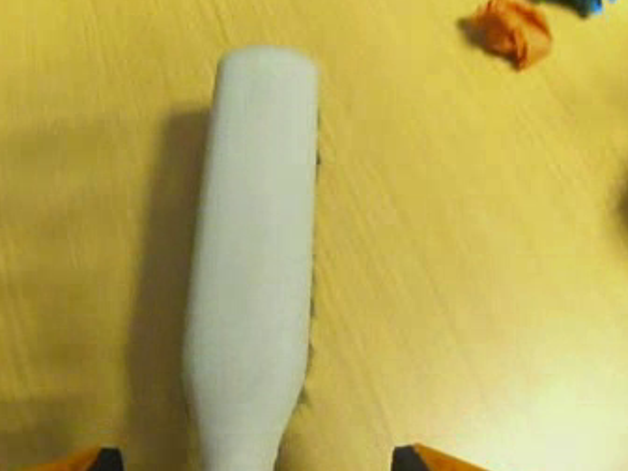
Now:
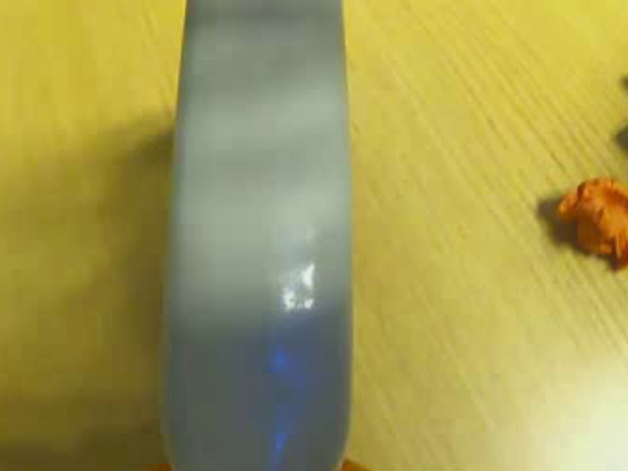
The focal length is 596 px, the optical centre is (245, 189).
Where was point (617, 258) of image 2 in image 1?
[517, 58]
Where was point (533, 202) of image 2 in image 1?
[455, 19]
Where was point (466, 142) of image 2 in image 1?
out of view
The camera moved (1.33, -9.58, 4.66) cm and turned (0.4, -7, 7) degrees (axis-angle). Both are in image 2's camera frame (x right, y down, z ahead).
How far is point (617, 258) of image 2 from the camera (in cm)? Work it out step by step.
Match in image 1: (517, 58)
Lens distortion: too large to triangulate
Estimated depth ≈ 16.1 cm
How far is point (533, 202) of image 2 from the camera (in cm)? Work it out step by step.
Match in image 1: (455, 19)
Lens distortion: too large to triangulate
Estimated depth ≈ 17.7 cm
